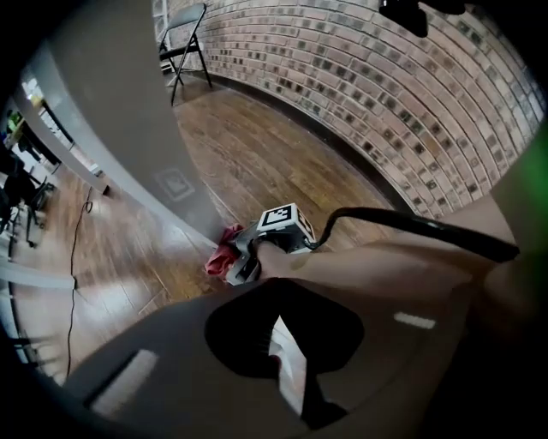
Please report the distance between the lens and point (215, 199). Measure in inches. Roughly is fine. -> 17
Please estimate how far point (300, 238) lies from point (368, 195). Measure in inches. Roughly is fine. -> 24
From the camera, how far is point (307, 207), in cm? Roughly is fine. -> 50
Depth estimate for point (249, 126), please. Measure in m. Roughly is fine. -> 0.61
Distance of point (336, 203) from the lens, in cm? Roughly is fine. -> 53
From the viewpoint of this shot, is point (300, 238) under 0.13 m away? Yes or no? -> no
